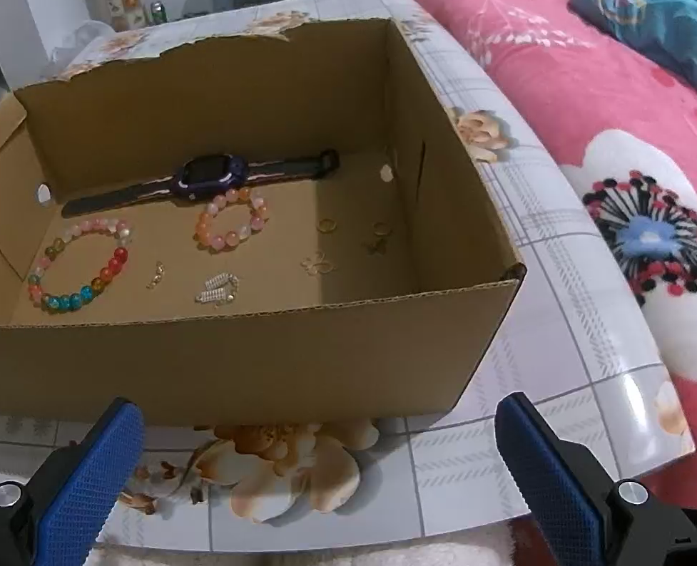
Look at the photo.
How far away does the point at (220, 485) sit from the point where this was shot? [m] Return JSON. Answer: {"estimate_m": 0.189}
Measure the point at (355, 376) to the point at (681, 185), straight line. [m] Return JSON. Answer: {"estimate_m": 0.297}
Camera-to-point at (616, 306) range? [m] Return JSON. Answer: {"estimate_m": 0.220}
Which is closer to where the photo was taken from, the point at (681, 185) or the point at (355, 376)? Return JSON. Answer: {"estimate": "point at (355, 376)"}
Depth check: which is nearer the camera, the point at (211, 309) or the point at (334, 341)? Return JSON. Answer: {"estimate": "point at (334, 341)"}
